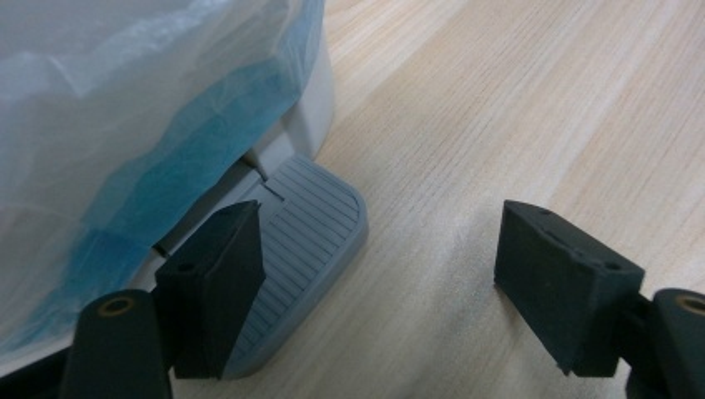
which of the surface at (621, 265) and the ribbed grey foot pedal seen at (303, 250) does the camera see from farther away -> The ribbed grey foot pedal seen at (303, 250)
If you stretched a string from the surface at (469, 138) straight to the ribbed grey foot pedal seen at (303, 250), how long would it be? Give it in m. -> 0.077 metres
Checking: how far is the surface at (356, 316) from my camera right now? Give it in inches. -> 4.3 inches
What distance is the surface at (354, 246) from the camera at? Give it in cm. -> 11.6 centimetres
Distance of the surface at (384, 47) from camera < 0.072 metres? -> No
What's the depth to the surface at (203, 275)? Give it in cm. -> 6.3 centimetres
